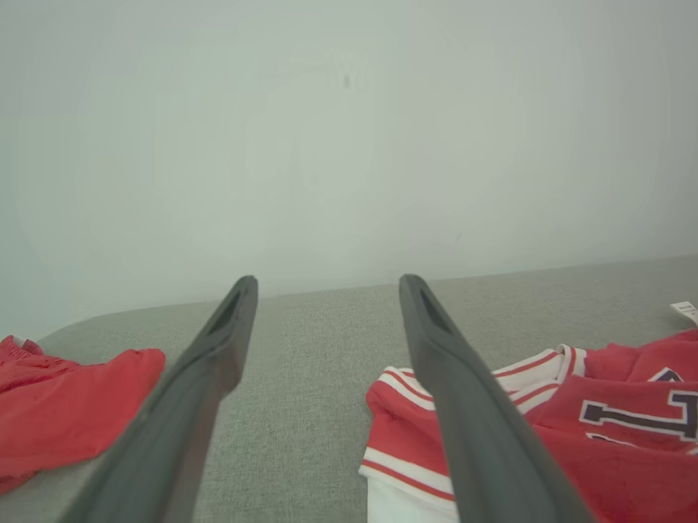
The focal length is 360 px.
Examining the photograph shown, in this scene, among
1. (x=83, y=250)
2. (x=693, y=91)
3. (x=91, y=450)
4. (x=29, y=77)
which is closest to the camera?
(x=91, y=450)

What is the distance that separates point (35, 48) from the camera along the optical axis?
43.3cm

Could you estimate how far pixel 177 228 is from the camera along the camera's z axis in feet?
1.790

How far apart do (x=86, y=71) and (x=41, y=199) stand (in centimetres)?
20.3

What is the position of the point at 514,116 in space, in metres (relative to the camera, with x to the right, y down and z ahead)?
(0.253, -0.222, 0.562)

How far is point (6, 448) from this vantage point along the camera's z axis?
201mm

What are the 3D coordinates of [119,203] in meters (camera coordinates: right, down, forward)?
(-0.353, -0.090, 0.518)

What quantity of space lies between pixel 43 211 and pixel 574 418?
0.691 m

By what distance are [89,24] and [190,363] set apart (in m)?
0.582

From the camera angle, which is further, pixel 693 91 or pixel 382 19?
pixel 693 91

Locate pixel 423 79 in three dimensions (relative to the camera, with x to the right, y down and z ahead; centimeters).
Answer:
(10.7, -26.3, 52.5)

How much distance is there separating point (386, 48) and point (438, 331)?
1.711 ft

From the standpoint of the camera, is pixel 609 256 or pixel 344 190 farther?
pixel 609 256

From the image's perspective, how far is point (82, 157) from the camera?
1.599 feet

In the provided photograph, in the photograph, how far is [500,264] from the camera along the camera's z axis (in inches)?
25.73

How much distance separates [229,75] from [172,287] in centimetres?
34.3

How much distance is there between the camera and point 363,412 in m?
0.257

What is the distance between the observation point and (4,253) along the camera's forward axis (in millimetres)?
512

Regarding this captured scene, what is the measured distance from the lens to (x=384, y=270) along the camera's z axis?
2.053ft

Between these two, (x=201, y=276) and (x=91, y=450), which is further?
(x=201, y=276)

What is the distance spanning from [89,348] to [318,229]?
1.167 feet

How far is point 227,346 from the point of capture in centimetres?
8.1

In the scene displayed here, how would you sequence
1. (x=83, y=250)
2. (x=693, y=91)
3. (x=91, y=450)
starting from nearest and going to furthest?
1. (x=91, y=450)
2. (x=83, y=250)
3. (x=693, y=91)
